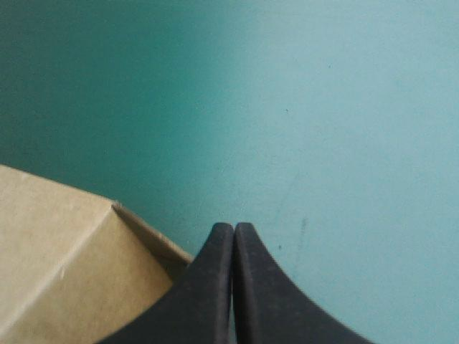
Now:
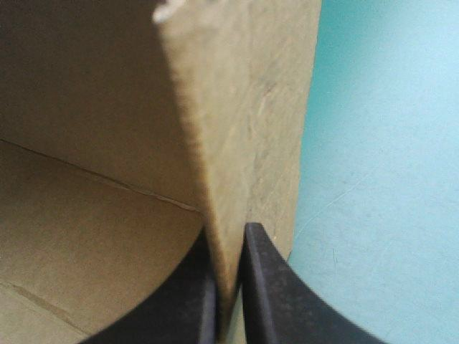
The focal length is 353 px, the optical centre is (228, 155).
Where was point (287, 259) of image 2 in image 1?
[193, 233]
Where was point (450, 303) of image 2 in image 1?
[272, 227]
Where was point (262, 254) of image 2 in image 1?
on the gripper
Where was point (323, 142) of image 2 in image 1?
[198, 156]
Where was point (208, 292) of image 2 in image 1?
on the gripper
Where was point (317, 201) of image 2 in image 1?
[202, 194]
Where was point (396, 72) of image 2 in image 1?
[229, 96]
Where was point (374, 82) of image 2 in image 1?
[218, 106]
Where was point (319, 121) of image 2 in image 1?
[192, 142]
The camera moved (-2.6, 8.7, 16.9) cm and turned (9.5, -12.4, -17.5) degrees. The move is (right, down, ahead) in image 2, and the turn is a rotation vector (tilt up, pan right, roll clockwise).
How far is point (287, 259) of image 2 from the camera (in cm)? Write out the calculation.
Match in image 1: (193, 233)
Lens distortion: small
With the camera's turn undone = (193, 233) rotated by (-9.5, 12.4, 17.5) degrees = (237, 293)
Parallax in x = 237 - 287 = -50 px
Pixels from centre = 237 - 228 = 9 px
Depth = (focal length · move right - pixels from centre · move ahead) / parallax = (353 · (-2.6) - 9 · 16.9) / (-50) = (-917.8 - 152.1) / (-50) = -1069.9 / (-50) = 21.4 cm
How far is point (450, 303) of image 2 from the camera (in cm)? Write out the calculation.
Match in image 1: (272, 227)
Lens distortion: small
With the camera's turn undone = (272, 227) rotated by (-9.5, 12.4, 17.5) degrees = (320, 318)
Parallax in x = 320 - 450 = -130 px
Pixels from centre = 320 - 228 = 92 px
Depth = (focal length · move right - pixels from centre · move ahead) / parallax = (353 · (-2.6) - 92 · 16.9) / (-130) = (-917.8 - 1554.8) / (-130) = -2472.6 / (-130) = 19.0 cm
